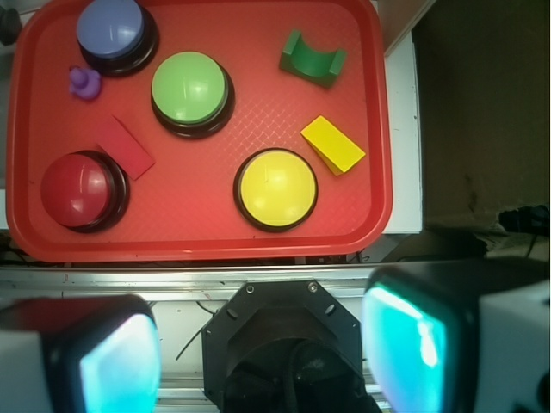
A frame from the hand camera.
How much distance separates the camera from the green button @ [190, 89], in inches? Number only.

10.5

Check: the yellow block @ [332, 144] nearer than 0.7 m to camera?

yes

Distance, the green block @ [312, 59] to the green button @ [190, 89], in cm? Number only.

13.5

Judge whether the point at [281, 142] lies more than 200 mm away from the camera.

yes

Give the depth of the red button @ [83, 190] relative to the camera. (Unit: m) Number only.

0.266

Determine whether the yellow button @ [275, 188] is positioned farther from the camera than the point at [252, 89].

no

